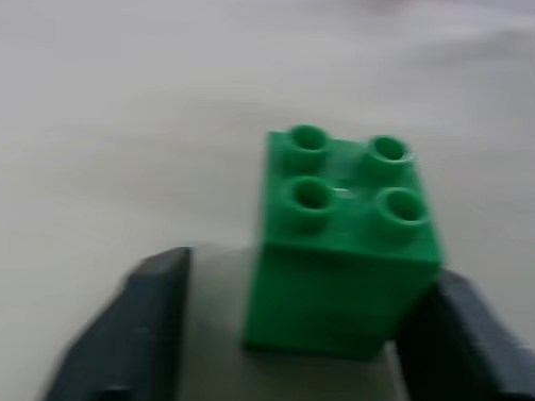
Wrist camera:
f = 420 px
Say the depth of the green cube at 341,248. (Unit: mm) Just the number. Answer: 71
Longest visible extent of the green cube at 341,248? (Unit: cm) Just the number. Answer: 4.6
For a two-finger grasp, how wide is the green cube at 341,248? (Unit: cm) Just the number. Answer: 3.1
